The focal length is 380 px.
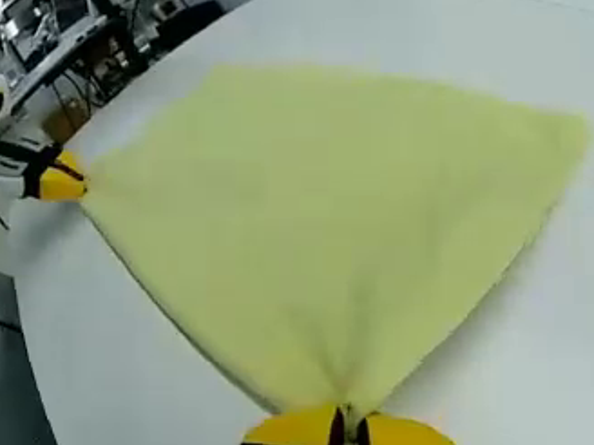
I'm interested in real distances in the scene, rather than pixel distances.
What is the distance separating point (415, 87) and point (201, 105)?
219 millimetres

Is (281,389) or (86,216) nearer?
(281,389)

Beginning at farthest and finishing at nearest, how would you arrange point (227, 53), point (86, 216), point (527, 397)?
point (227, 53), point (86, 216), point (527, 397)

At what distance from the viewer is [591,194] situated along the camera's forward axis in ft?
0.48

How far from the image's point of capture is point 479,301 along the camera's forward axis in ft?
0.45

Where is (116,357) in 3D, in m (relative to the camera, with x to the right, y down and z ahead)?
(-0.109, 0.078, 0.199)

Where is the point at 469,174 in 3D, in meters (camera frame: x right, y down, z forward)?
(0.085, -0.024, 0.174)

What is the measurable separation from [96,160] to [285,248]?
33.6cm

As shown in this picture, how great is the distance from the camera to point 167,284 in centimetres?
21.5

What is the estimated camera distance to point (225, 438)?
0.14 metres

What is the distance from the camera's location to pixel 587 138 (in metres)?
0.17

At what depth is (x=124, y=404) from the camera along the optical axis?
175 mm

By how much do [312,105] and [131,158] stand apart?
0.20 meters

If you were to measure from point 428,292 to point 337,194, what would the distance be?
7.7 centimetres

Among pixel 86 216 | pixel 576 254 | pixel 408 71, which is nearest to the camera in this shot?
pixel 576 254

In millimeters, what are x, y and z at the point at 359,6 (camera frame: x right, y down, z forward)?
(72, -278, 428)

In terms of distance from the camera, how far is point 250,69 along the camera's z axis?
38.5 cm

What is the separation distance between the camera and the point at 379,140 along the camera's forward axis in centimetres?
21.8

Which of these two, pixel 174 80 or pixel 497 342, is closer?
pixel 497 342

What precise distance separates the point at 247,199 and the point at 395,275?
0.355 feet

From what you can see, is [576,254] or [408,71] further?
[408,71]

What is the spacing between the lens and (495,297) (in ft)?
0.46
